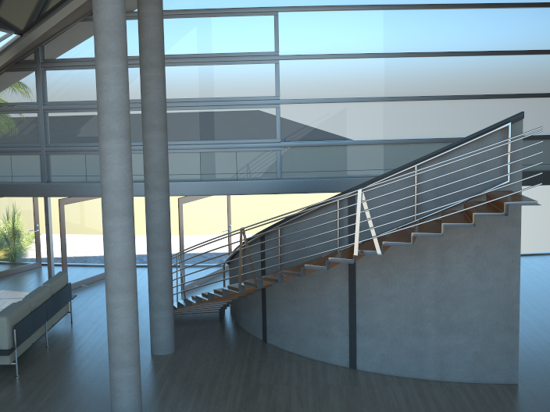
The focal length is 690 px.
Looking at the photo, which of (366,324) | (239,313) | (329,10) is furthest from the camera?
(329,10)

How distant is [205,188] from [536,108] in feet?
23.6

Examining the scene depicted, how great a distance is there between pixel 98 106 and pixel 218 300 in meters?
4.19

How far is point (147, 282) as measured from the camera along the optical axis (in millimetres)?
15066

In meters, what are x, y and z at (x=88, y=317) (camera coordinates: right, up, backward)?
(-3.41, -2.05, -12.62)

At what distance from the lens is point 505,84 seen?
14.7m

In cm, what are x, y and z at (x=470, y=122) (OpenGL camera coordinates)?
(410, 175, -1472)

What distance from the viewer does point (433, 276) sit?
950cm

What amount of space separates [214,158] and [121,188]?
634cm

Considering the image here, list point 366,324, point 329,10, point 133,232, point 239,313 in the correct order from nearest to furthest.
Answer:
point 133,232 < point 366,324 < point 239,313 < point 329,10

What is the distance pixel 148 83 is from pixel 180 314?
4650 millimetres

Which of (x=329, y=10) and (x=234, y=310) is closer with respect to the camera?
(x=234, y=310)

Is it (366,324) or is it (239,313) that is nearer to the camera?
(366,324)

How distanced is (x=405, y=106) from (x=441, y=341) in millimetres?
6243

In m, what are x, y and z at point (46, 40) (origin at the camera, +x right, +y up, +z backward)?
(-4.75, 3.45, -14.06)

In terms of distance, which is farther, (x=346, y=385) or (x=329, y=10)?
(x=329, y=10)

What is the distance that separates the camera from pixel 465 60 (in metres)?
14.5

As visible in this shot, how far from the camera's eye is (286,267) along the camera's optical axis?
35.0 ft

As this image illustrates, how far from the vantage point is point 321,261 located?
9.06 metres

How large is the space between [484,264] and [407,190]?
4.60ft

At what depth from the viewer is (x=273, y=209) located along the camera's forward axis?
25.2m

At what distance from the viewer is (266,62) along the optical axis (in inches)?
552

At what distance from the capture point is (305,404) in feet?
29.4
